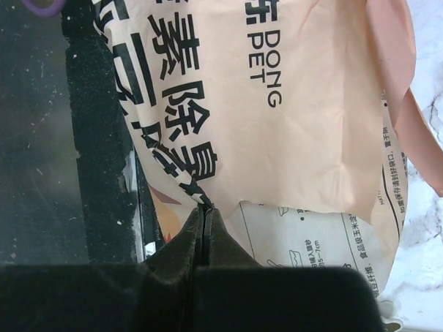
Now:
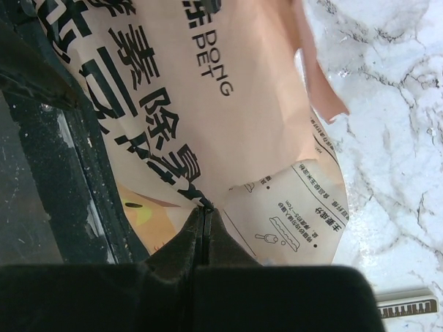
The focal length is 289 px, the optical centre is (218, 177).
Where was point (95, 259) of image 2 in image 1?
[119, 214]
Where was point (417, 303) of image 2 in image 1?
out of view
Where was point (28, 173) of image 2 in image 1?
[65, 100]
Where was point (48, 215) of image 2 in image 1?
[78, 153]
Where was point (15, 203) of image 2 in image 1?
[42, 129]
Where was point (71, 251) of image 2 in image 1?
[94, 198]
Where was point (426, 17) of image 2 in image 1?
out of view
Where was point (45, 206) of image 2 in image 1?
[77, 142]
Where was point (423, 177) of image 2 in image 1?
out of view
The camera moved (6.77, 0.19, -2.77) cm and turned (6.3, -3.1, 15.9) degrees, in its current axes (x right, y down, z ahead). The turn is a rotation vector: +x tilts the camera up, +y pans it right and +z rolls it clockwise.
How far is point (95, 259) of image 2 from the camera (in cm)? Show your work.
Match in image 1: (119, 214)
Lens distortion: small
With the camera's turn undone = (119, 214) rotated by (-6.3, 3.1, -15.9) degrees = (152, 270)
Disparity in x = 152 - 95 = 57 px
Pixels from centre = 152 - 218 = -66 px
Depth = (focal length * move right - pixels from centre * move ahead) / disparity = (289 * 6.77 - (-66) * (-2.77)) / 57 = (1956.53 - 182.82) / 57 = 1773.71 / 57 = 31.1 cm
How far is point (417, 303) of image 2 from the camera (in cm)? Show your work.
Match in image 1: out of view, so can't triangulate
Estimated depth ≈ 23.8 cm
